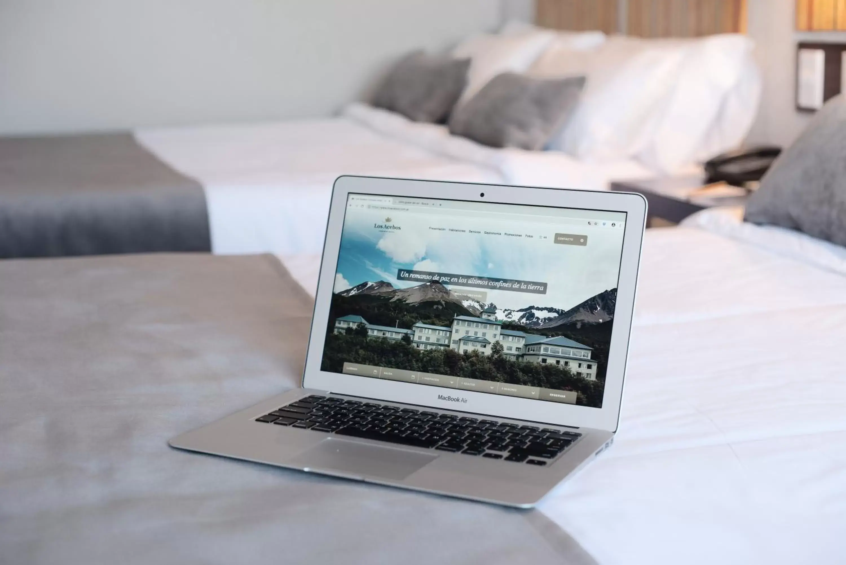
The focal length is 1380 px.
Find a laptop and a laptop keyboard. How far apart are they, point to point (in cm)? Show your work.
Laptop: pixel (458, 342), depth ≈ 125.0 cm
Laptop keyboard: pixel (423, 428), depth ≈ 120.0 cm
Difference in the image plane ≈ 7.8 cm
Depth difference = 125.0 − 120.0 = 5.0 cm
Straight-line distance = √(difference in the image plane² + depth difference²) = √(7.8² + 5.0²) = 9.3 cm
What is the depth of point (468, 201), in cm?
128.9
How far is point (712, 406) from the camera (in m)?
1.260
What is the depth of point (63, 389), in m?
1.281
